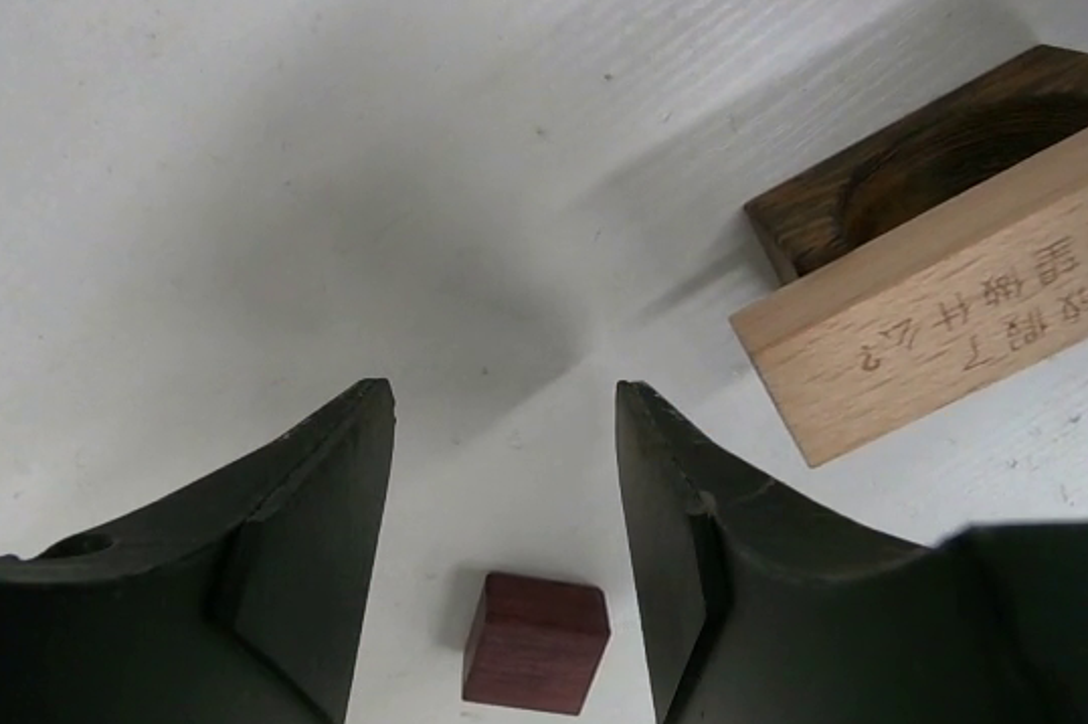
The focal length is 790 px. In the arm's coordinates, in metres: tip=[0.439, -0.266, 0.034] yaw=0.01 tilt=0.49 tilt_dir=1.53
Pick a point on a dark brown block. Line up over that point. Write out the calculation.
Dark brown block: at (538, 634)
Going straight down, the gripper lands at: (499, 359)
Offset right in the image ≈ 0.007 m
Offset up in the image ≈ -0.064 m
Image right, in the arm's axes = (cos(yaw), sin(yaw)) = (cos(0.01), sin(0.01)) = (1.000, 0.010)
Image up, in the arm's axes = (-sin(yaw), cos(yaw)) = (-0.010, 1.000)
Move = offset right × image right + offset up × image up = 0.007 × (1.000, 0.010) + (-0.064) × (-0.010, 1.000) = (0.008, -0.064) m
Goal = tip + move = (0.439, -0.266) + (0.008, -0.064) = (0.447, -0.330) m
Length of the move = √(0.008² + (-0.064)²) = 0.064 m
Lined up before moving (within 0.02 m)? 0.064 ≥ 0.02, so no
